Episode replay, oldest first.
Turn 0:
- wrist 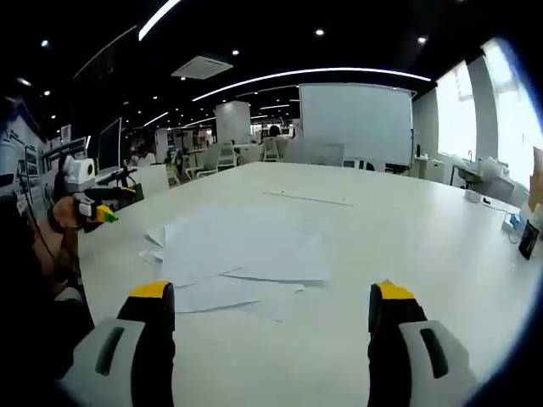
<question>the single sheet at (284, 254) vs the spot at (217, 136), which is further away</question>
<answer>spot at (217, 136)</answer>
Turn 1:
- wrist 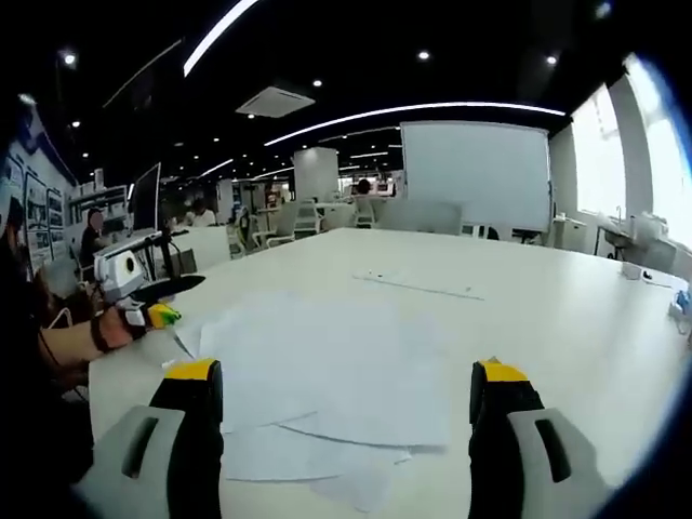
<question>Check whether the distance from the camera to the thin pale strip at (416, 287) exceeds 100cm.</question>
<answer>Nope.</answer>
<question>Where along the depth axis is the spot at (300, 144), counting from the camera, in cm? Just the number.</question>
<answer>485.7</answer>
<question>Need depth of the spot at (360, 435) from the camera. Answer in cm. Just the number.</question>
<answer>15.0</answer>
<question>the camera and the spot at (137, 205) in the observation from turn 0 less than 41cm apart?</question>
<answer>Nope.</answer>
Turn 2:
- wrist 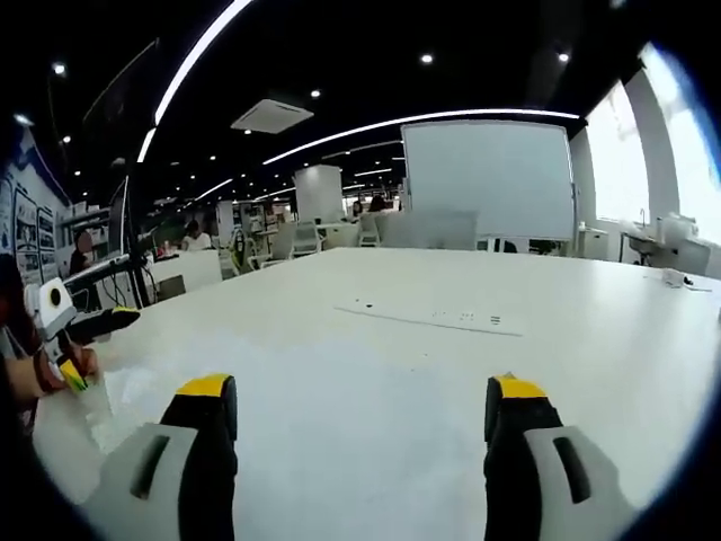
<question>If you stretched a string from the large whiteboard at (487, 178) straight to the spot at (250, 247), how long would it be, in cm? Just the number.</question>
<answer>239.0</answer>
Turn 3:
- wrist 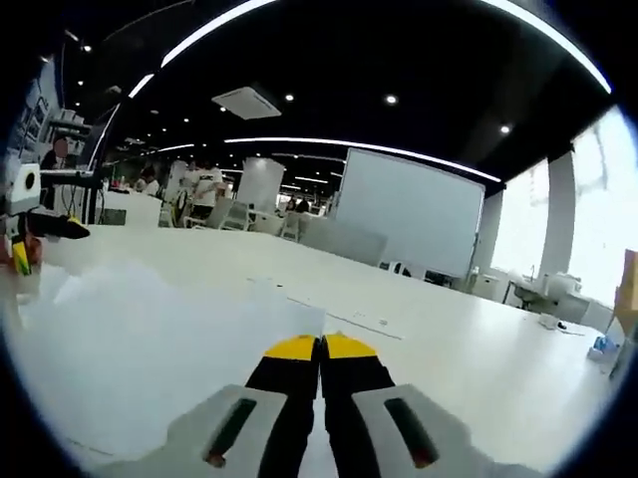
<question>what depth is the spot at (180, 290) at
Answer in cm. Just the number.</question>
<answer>25.1</answer>
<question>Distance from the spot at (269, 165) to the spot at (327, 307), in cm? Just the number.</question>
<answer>476.7</answer>
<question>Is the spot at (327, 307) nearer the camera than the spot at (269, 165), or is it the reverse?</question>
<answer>spot at (327, 307)</answer>
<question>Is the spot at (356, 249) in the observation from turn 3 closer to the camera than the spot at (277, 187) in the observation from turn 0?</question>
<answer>Nope.</answer>
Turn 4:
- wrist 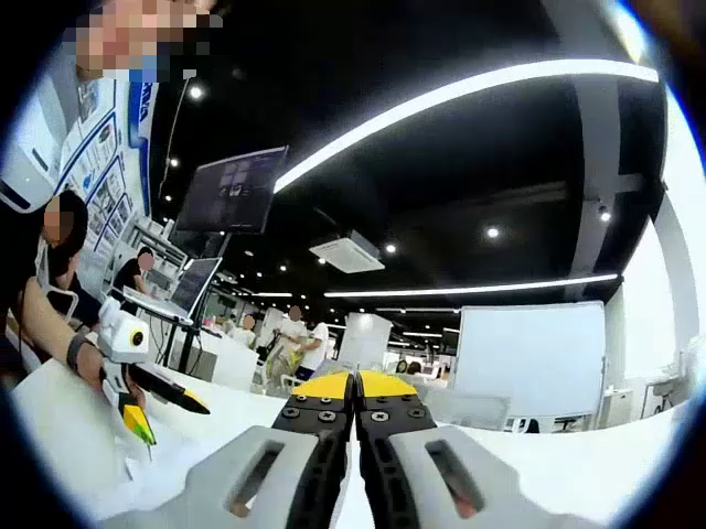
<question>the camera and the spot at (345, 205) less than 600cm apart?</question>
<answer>Yep.</answer>
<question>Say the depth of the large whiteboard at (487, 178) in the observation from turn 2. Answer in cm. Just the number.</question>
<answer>96.4</answer>
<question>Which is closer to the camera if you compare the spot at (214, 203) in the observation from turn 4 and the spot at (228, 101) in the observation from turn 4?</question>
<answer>spot at (214, 203) in the observation from turn 4</answer>
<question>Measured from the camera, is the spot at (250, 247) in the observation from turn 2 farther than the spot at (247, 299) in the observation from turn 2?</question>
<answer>Yep.</answer>
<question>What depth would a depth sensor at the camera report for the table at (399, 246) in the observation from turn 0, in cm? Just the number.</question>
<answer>27.0</answer>
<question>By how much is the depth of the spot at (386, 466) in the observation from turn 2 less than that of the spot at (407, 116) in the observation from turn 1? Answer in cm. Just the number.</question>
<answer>389.2</answer>
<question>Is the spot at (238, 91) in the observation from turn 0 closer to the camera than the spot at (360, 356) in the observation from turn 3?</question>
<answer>Nope.</answer>
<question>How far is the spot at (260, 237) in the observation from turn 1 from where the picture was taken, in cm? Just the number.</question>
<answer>252.8</answer>
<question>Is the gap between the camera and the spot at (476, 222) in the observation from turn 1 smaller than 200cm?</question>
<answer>Yep.</answer>
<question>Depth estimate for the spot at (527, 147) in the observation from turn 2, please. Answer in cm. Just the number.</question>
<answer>82.8</answer>
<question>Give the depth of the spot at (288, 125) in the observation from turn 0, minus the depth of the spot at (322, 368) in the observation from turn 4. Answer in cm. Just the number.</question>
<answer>228.9</answer>
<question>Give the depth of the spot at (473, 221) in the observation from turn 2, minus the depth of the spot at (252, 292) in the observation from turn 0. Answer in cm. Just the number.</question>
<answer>66.9</answer>
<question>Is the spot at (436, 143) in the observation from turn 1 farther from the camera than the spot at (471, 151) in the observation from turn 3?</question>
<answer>Nope.</answer>
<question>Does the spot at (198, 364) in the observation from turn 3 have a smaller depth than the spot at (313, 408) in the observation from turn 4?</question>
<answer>Nope.</answer>
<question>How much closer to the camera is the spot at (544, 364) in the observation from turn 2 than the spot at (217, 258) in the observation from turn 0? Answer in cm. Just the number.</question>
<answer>10.1</answer>
